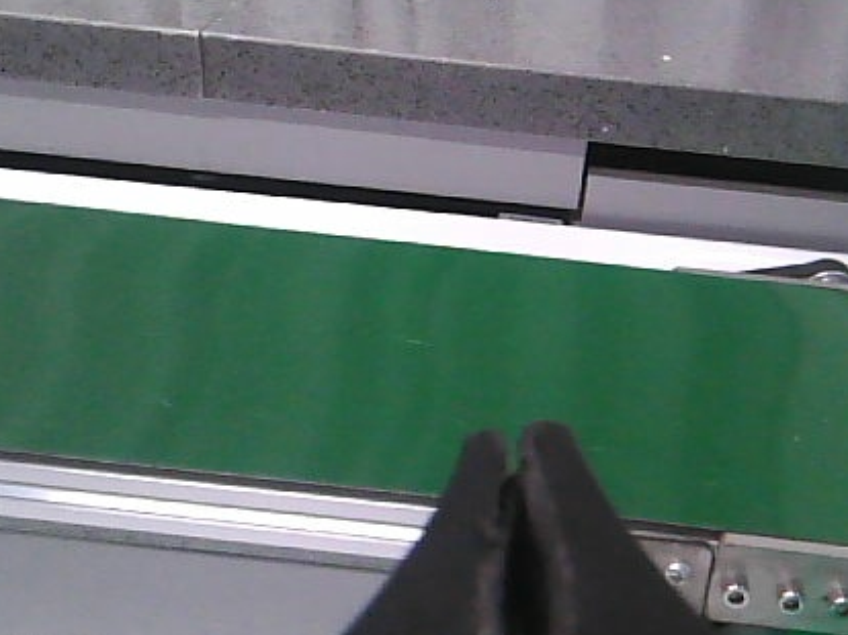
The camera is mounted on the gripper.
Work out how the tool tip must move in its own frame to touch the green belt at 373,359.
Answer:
0.050 m left, 0.088 m down, 0.204 m forward
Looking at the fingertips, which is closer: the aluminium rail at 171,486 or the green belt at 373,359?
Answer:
the aluminium rail
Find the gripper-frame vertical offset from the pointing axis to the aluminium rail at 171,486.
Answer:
0.094 m down
